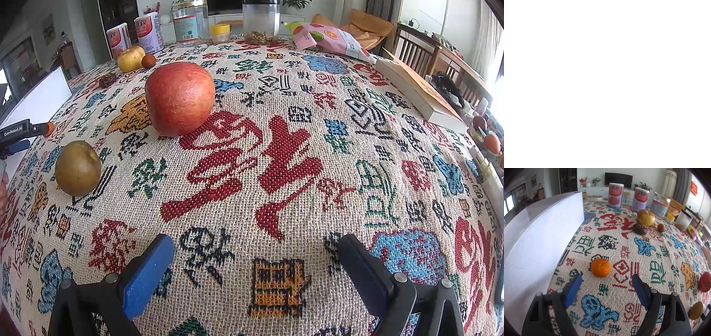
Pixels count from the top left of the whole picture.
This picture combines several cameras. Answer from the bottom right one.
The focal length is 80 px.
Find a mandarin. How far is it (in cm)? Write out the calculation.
Location: (600, 267)
Opposite edges: (590, 267), (611, 267)
Size in pixels = 611 - 590 = 21 px
Physical size ≈ 3.3 cm
Depth = focal length × physical size / size in pixels = 80 × 3.3 / 21 = 12.6 cm
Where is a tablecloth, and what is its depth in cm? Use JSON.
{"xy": [620, 248], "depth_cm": 17.5}
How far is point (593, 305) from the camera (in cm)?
10.3
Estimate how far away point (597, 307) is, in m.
0.101
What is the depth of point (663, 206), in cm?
24.9
